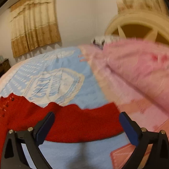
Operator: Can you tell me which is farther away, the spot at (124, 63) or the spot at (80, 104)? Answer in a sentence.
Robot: For the spot at (124, 63) versus the spot at (80, 104), the deeper object is the spot at (124, 63).
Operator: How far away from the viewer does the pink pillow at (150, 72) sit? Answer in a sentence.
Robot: Seen from the camera, the pink pillow at (150, 72) lies at a depth of 7.9 inches.
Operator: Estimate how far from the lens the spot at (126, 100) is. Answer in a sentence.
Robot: Seen from the camera, the spot at (126, 100) lies at a depth of 9.3 inches.
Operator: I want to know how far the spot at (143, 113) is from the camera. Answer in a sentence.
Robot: From where the picture was taken, the spot at (143, 113) is about 6.8 inches away.
